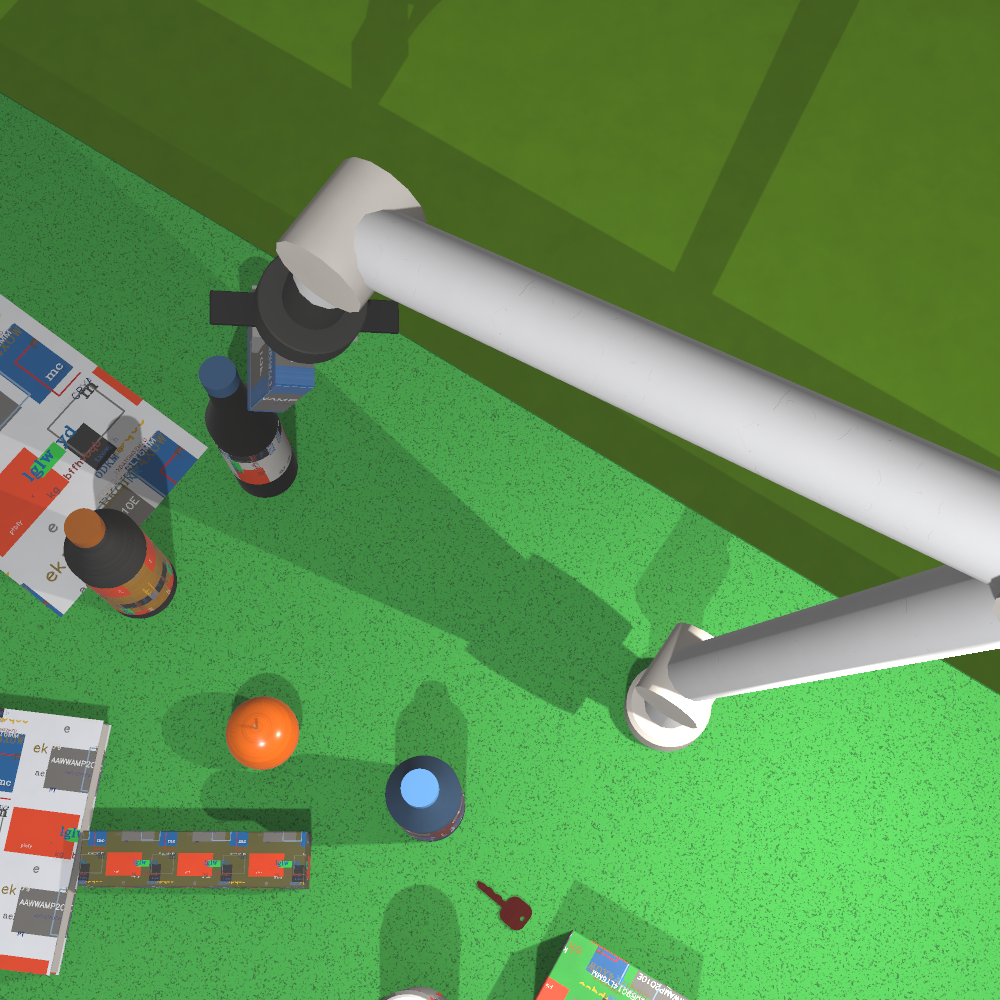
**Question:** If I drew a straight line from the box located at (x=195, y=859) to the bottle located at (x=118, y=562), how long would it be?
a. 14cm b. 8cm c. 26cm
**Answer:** c.

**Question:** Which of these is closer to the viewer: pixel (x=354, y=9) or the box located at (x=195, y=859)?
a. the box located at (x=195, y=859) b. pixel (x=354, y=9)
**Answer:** a.

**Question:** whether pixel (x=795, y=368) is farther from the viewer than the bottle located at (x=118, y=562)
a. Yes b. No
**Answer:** a.

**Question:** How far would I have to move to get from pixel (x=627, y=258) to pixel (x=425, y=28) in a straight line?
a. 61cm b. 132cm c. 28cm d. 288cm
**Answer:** a.

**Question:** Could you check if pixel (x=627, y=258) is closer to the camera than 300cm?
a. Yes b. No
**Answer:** a.

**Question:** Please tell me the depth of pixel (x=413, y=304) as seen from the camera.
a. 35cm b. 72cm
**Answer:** b.

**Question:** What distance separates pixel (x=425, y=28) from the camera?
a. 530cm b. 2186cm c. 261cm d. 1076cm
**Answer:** c.

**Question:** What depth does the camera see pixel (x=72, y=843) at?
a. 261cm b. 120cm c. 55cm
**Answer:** b.

